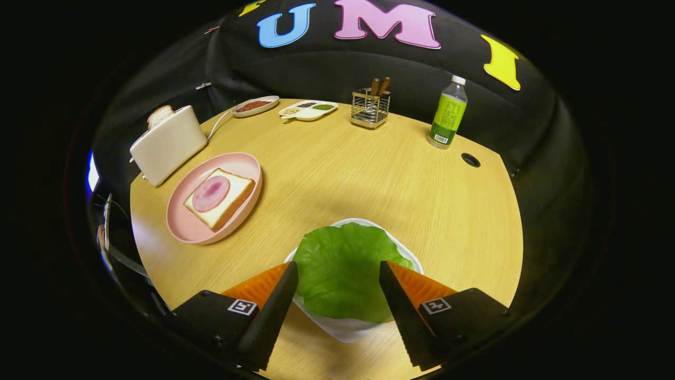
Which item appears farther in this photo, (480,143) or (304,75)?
(304,75)

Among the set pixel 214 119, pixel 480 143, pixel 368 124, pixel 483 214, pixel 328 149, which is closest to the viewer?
pixel 483 214

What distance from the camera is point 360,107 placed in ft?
1.346

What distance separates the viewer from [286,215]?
23.0 cm

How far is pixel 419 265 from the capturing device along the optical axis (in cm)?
17.0

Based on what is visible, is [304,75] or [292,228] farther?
[304,75]

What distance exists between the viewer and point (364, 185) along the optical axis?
0.270m

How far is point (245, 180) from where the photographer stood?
244mm

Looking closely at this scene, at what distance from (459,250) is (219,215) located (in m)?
0.341

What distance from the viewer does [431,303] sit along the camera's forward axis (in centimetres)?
6.5

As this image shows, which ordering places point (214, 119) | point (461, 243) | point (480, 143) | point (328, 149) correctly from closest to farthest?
point (461, 243) < point (328, 149) < point (480, 143) < point (214, 119)

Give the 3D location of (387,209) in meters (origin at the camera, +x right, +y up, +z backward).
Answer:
(0.065, -0.021, -0.240)

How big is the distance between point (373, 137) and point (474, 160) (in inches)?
11.17

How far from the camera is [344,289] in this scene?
0.434 ft

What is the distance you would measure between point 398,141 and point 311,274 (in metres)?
0.366

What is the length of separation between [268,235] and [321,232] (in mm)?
84

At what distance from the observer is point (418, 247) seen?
0.199 meters

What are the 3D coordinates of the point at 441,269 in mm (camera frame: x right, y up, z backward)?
(126, -106, -175)

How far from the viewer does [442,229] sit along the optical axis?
21.6cm

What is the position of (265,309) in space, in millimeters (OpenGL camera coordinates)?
(-42, -71, -68)

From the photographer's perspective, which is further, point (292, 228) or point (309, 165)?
point (309, 165)

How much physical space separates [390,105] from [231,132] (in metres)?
0.554

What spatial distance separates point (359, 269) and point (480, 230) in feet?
0.732
